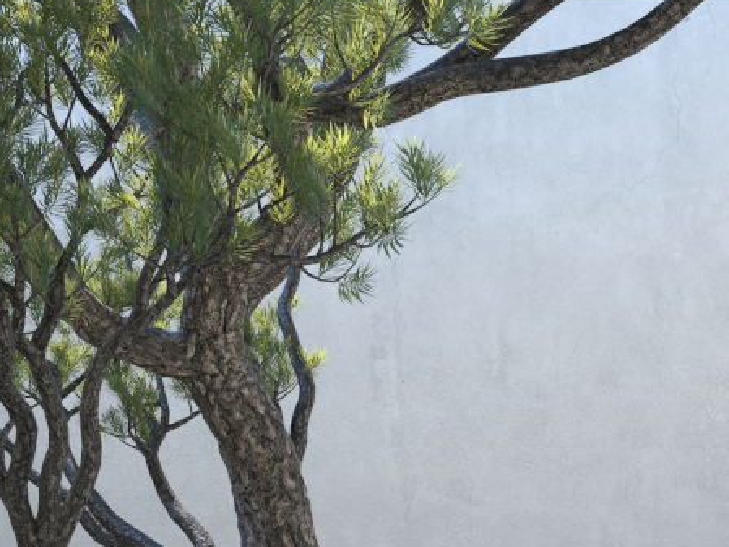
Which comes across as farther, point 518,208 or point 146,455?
point 518,208

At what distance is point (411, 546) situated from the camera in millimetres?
5138

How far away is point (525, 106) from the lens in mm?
5409

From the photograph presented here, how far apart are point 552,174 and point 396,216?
160 inches

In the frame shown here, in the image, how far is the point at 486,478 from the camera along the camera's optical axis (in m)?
5.22

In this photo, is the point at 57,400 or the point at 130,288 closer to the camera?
the point at 57,400

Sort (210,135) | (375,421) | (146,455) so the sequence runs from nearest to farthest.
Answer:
1. (210,135)
2. (146,455)
3. (375,421)

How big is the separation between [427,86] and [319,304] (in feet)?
11.6

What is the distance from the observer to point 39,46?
64.9 inches

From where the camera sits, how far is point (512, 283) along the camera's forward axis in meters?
5.32

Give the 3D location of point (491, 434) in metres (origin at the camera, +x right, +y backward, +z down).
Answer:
(0.46, -5.24, 0.59)

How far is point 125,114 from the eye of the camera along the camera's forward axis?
1.66 meters

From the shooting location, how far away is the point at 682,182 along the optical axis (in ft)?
18.0

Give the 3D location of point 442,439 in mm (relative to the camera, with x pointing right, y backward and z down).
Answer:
(284, -5208, 600)

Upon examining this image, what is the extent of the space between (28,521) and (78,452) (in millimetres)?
3296

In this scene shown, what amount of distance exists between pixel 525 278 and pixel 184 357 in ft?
10.7

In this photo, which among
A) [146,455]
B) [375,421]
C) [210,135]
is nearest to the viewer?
[210,135]

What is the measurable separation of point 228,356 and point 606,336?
336 cm

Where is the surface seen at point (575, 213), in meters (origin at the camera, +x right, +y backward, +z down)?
(0.77, -5.40, -0.21)

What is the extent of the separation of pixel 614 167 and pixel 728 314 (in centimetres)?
69

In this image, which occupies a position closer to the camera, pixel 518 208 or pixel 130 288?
pixel 130 288

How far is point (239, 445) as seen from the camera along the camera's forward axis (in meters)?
2.21

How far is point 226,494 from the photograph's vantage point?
16.5 feet
